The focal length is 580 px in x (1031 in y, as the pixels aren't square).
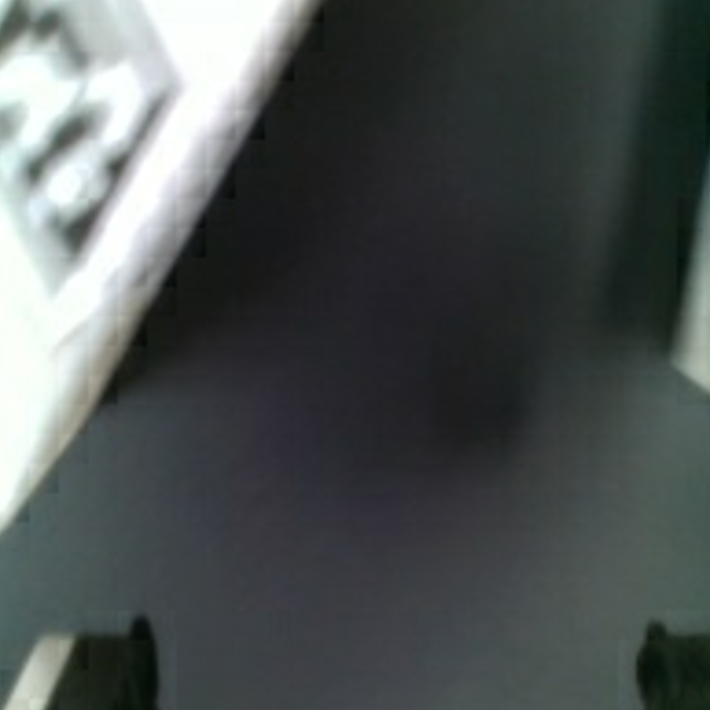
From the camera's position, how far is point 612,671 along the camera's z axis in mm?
127

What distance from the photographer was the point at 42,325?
0.279ft

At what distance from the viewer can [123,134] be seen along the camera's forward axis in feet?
0.271

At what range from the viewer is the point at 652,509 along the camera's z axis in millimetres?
121

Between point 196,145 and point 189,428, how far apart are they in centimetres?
3.9

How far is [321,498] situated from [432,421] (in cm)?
2.4

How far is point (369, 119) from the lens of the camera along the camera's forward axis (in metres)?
0.107

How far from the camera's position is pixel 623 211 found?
11.2 cm

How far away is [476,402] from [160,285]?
62mm

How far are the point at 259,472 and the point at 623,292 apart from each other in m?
0.075

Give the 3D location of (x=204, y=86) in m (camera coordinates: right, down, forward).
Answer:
(-0.021, -0.021, 0.083)

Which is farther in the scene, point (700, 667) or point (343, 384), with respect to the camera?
point (343, 384)

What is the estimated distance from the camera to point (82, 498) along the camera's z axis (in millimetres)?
114

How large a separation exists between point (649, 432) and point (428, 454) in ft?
0.149

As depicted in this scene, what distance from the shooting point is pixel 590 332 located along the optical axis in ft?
0.378

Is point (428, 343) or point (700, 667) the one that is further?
point (428, 343)

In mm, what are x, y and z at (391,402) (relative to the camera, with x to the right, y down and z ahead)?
(7, 5, 115)

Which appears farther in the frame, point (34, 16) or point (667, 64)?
point (667, 64)

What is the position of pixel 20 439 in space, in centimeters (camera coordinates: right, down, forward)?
(-5.0, 0.7, 8.7)

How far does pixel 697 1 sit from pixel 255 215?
0.084 meters

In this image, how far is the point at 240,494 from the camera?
11.6 centimetres
